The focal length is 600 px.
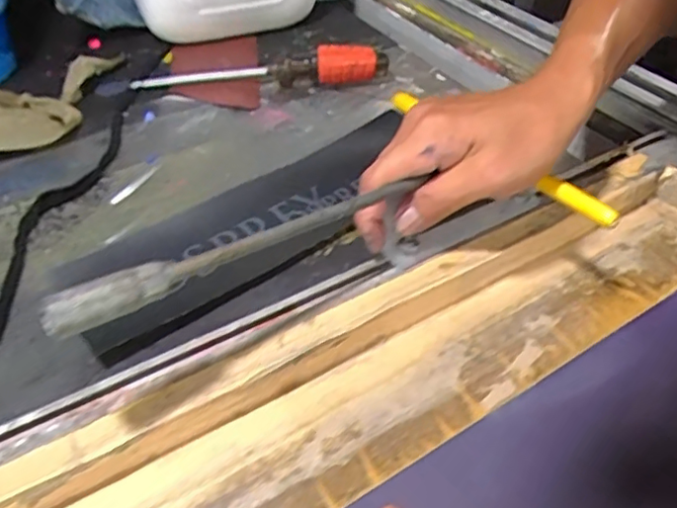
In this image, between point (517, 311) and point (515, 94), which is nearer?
point (515, 94)

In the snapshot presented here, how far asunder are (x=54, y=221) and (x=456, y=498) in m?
0.328

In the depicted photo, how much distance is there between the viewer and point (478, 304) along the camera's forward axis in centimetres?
38.3

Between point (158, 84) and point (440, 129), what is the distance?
1.070 ft

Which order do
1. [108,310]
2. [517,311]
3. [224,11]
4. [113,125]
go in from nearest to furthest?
[108,310] → [517,311] → [113,125] → [224,11]

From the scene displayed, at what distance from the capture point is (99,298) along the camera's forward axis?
0.796 ft

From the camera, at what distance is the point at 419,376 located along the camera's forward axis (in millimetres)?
343

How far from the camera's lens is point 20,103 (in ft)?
1.677

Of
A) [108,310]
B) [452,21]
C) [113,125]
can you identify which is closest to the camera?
[108,310]

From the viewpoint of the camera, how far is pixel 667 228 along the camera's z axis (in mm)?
430

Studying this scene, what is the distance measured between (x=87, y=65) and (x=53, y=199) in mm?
179

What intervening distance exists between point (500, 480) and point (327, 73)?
38.3 cm

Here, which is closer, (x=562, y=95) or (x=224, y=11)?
(x=562, y=95)

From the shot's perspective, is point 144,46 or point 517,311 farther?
point 144,46

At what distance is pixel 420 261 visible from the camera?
37.2 cm

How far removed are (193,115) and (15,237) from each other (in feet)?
0.601

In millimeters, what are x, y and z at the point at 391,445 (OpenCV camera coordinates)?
(28, 99, 312)

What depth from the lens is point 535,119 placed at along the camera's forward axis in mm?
332

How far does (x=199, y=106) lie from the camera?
539mm

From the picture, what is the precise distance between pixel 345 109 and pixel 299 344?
0.926 ft

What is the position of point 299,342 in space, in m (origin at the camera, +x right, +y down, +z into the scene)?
(-0.021, 0.048, 0.328)

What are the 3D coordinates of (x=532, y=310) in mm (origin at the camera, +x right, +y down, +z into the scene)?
(121, 35, 376)

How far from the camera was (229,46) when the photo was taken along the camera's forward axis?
2.009 feet
